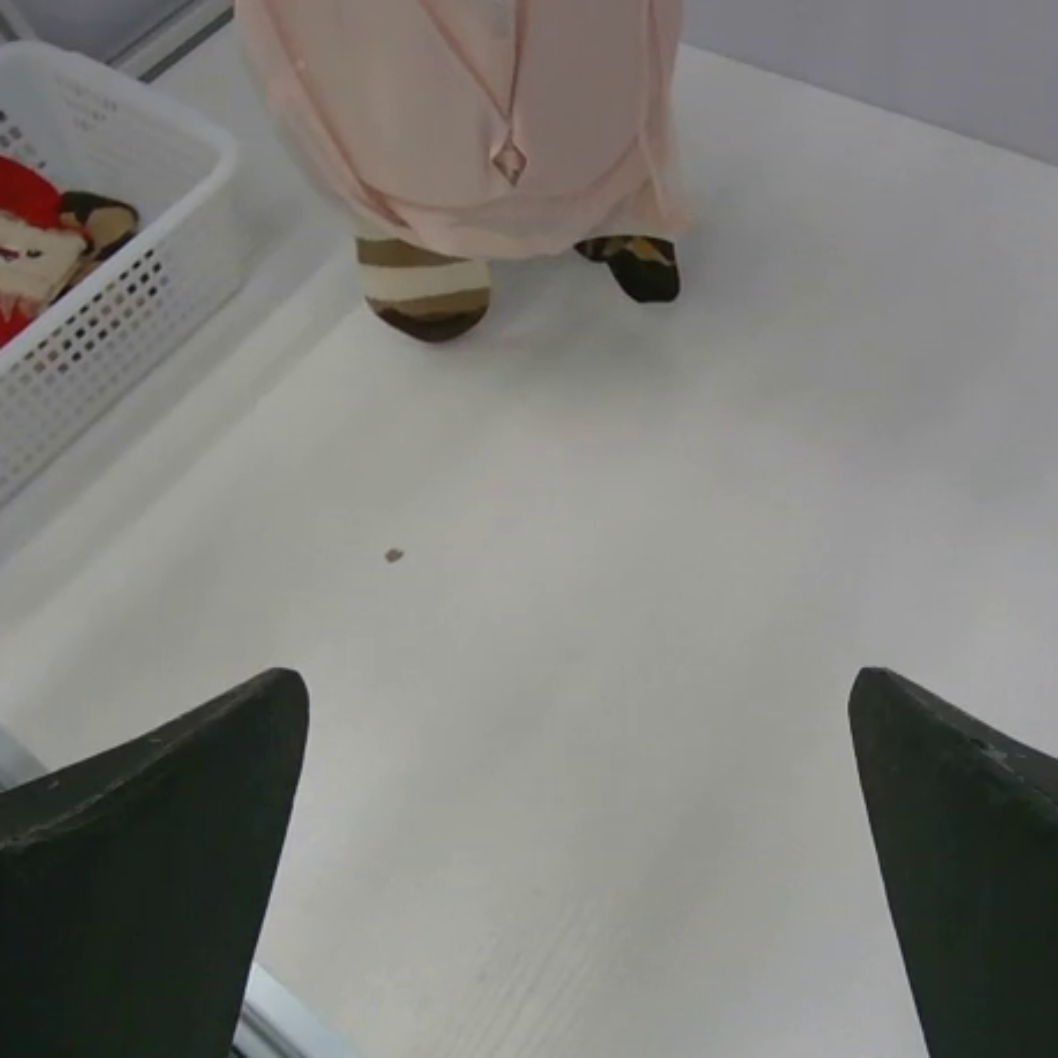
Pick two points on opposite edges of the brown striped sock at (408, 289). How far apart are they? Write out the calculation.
True span ≈ 7.9 cm
Edges: (363, 277), (486, 310)
Apparent span = √((486 − 363)² + (310 − 277)²) = 127 px
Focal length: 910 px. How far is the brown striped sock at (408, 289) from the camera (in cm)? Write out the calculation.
Distance = focal length × true span / apparent span = 910 × 7.9 / 127 = 56.6 cm
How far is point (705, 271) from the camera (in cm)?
61.3
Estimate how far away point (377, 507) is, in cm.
55.2
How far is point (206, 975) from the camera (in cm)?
11.0
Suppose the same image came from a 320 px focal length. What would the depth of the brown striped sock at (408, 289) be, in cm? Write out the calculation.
Distance = focal length × true span / apparent span = 320 × 7.9 / 127 = 19.9 cm
